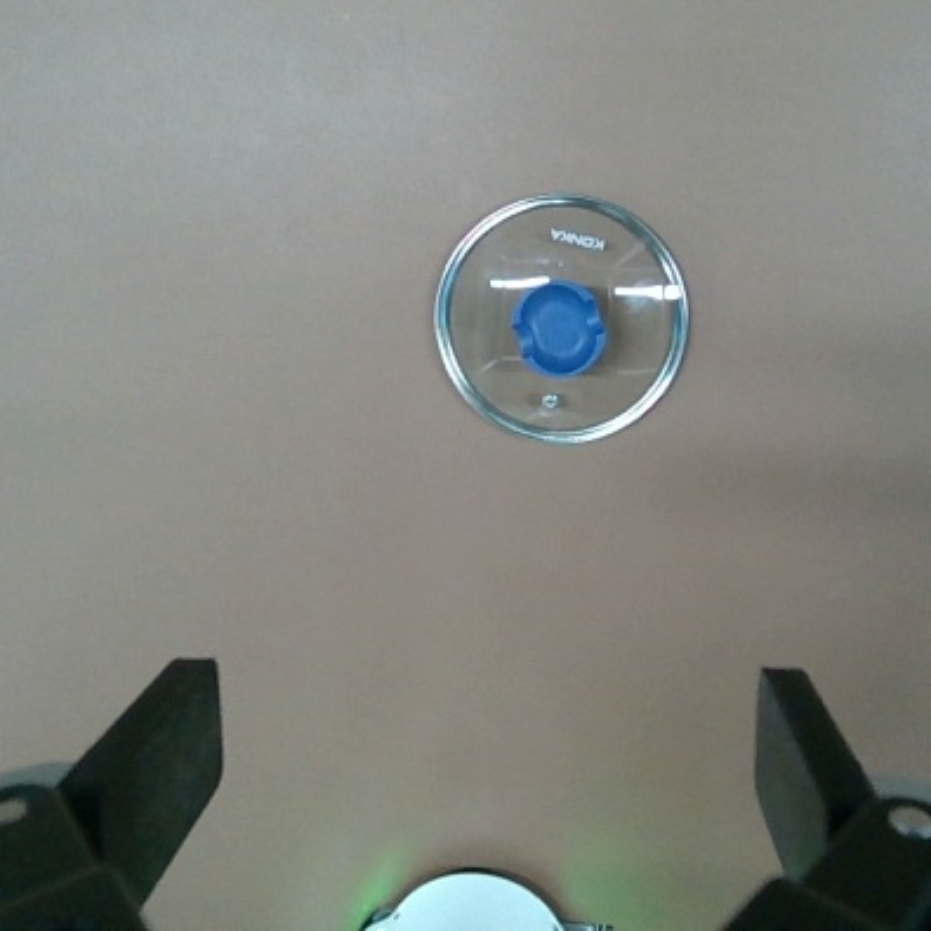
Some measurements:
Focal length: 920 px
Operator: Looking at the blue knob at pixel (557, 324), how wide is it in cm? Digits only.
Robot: 5.2
